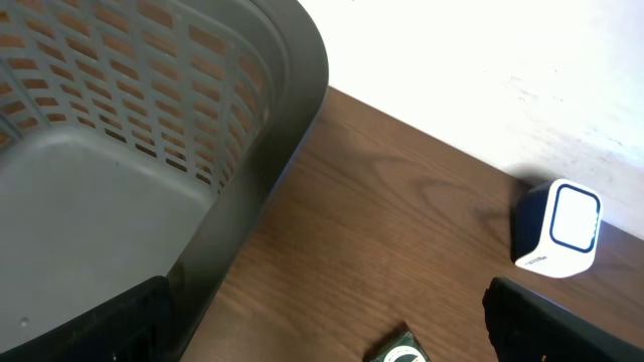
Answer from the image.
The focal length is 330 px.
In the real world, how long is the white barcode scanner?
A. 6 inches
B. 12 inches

A

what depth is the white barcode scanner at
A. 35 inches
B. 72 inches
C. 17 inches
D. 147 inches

C

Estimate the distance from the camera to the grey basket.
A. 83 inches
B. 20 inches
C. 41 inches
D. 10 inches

D

